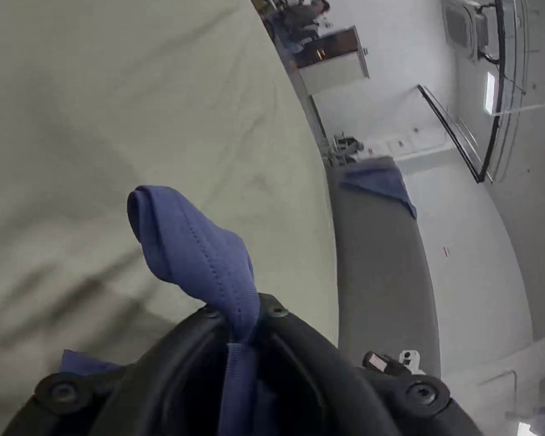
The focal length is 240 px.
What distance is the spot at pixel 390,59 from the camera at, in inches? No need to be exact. about 226 in
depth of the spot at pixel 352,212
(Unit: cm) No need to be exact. about 144 cm
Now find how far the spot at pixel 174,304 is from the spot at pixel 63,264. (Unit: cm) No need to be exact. about 13 cm
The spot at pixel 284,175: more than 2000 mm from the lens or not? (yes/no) no
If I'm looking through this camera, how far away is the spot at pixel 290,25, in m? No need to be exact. about 3.14 m
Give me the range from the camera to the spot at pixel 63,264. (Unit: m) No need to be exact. about 0.13 m
